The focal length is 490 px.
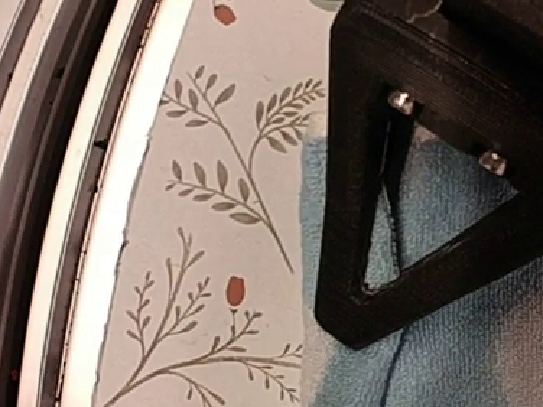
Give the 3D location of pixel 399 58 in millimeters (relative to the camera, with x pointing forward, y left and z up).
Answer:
(84, -23, 26)

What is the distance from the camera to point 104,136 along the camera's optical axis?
15.9cm

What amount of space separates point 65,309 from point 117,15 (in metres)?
0.10

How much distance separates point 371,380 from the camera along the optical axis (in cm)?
12.6

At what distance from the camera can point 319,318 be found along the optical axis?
12.3 cm

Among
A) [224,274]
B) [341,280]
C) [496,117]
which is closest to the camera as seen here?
[496,117]

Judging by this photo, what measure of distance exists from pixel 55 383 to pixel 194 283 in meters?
0.07

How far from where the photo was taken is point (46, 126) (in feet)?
0.53

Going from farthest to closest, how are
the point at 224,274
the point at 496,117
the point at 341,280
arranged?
the point at 224,274, the point at 341,280, the point at 496,117

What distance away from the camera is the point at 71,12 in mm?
159

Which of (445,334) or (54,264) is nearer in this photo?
(445,334)

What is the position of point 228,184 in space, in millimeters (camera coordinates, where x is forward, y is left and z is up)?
(146, 13, 6)

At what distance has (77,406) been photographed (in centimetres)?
14.5

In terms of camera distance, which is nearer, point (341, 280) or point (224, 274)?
point (341, 280)

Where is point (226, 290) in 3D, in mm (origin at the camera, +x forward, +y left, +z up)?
(142, 13, -25)

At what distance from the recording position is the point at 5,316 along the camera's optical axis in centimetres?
15.5

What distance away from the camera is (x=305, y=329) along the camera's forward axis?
138 millimetres

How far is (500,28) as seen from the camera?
0.06m

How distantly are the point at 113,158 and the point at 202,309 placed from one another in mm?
56

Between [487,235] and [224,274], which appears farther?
[224,274]

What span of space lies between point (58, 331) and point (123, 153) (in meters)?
0.07

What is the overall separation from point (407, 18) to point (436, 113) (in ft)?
0.06

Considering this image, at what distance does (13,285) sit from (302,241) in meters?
0.10
